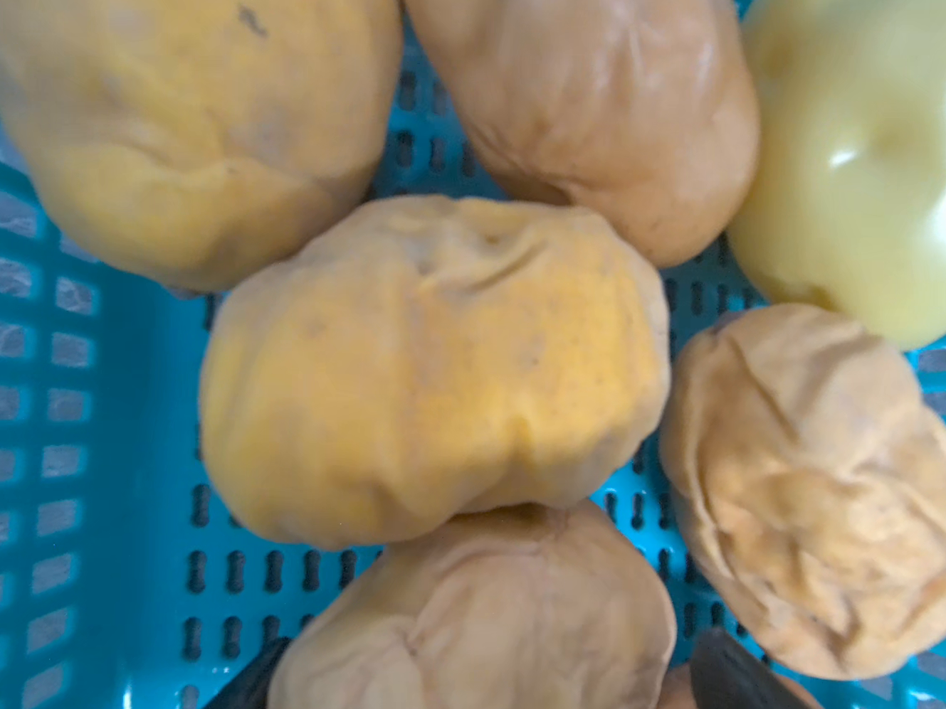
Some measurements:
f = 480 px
- Planning a pinch grasp on the paler yellow potato at column 437, row 365: how wide is it?
- 1.9 in
- What's the real length of the paler yellow potato at column 437, row 365, longest dimension?
- 2.9 in
